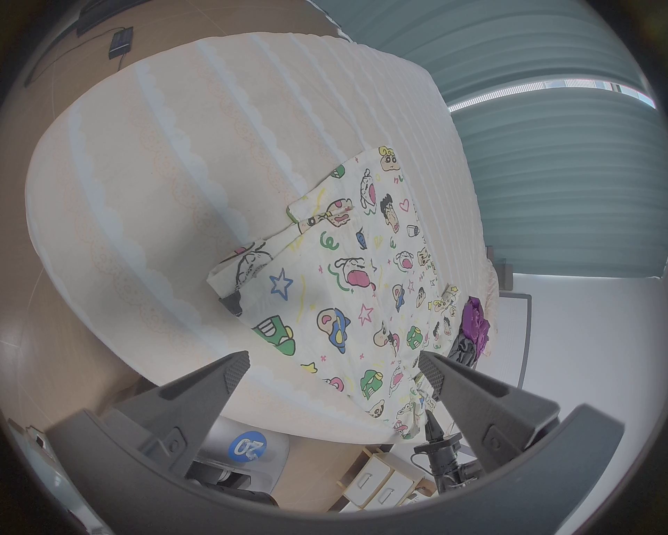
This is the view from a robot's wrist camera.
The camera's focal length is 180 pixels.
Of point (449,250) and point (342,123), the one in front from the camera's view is point (342,123).
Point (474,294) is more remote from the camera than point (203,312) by 71 centimetres.
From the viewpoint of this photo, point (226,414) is 12 centimetres away.
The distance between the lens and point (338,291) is 19 centimetres.
